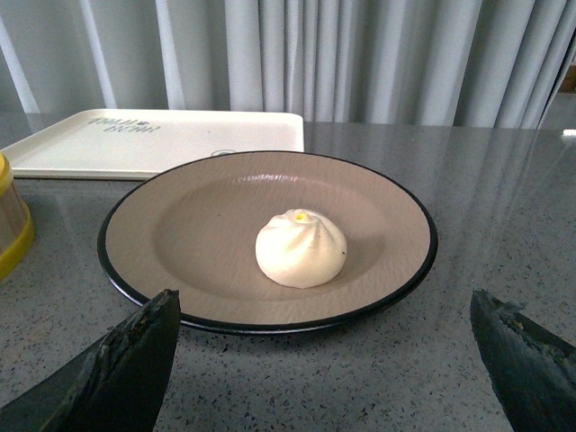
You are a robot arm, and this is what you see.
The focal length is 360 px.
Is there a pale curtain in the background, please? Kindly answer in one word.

Yes

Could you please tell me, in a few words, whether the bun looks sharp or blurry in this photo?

Sharp and in focus

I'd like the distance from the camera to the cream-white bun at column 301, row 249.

8.1 in.

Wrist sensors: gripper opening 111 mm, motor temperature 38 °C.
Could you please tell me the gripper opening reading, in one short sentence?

The gripper opening reading is 111 mm.

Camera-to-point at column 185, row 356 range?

7.9 in.

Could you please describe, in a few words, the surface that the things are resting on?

A dark grey, speckled surface

